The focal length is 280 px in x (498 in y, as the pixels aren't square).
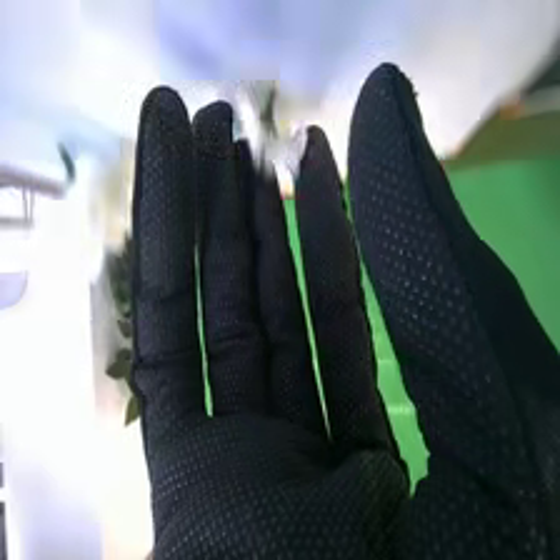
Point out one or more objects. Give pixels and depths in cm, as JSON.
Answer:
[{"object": "green leafy sprig", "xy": [121, 366], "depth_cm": 277.1}]

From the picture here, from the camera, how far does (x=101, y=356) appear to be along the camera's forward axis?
266.6 cm

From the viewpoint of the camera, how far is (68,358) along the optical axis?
2639mm
